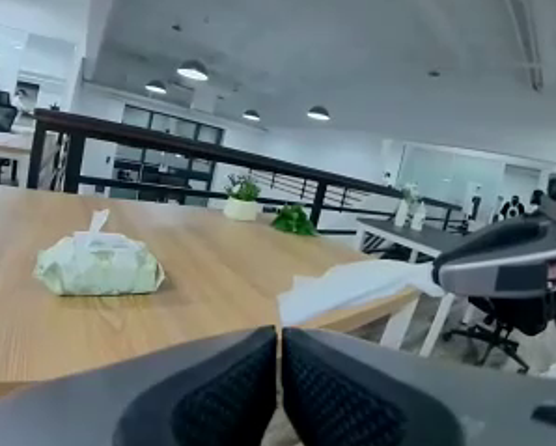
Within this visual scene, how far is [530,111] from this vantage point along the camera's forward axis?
3767mm

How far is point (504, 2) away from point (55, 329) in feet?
14.460

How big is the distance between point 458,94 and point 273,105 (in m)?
3.875

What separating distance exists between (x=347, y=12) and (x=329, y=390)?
175.63 inches

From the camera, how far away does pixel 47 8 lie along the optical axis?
3.040m

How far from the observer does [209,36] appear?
434.7 centimetres

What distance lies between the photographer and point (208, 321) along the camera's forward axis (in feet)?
1.294

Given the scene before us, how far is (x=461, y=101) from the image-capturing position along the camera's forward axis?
4.394m

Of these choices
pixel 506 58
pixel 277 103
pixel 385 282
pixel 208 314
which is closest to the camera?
pixel 385 282

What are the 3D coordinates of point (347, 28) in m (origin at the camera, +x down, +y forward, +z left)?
(-2.948, 3.643, -1.090)

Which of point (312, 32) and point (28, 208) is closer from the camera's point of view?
point (28, 208)

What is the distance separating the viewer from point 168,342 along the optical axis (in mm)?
328

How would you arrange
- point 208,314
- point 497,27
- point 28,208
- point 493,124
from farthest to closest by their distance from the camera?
point 493,124, point 497,27, point 28,208, point 208,314

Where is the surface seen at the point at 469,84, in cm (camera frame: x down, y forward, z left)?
(-238.4, 409.0, -343.8)

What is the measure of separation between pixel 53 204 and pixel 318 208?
4.917 ft

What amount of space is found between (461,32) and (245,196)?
4.205m

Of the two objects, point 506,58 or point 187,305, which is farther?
point 506,58

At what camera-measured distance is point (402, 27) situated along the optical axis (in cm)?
328.1

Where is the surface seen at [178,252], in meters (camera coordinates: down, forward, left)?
(0.069, 0.608, 0.221)

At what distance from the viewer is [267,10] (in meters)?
3.494

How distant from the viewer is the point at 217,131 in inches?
248.45

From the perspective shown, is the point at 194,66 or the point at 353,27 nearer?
the point at 353,27

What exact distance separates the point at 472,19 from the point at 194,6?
158.94 inches
